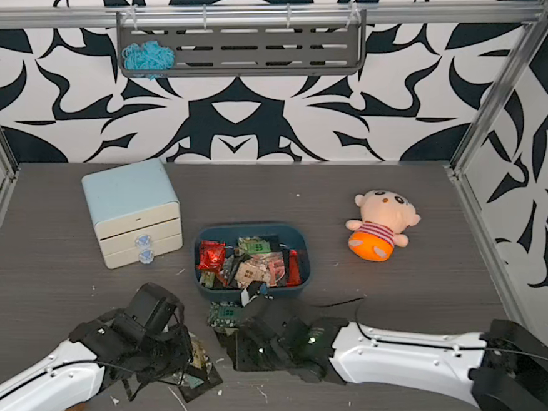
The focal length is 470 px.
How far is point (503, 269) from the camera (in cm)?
108.9
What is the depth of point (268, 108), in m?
1.13
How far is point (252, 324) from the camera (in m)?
0.67
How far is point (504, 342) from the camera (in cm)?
47.2
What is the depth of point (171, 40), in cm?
94.4
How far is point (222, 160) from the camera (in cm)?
124.9
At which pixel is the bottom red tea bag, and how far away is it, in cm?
(293, 280), 99.7 cm
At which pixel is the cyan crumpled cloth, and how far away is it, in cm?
(147, 59), 92.1 cm
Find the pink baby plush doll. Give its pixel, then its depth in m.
(386, 216), 1.025 m
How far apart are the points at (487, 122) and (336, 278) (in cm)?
54.0
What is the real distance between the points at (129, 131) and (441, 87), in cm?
74.5
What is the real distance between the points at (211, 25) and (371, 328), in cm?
65.8
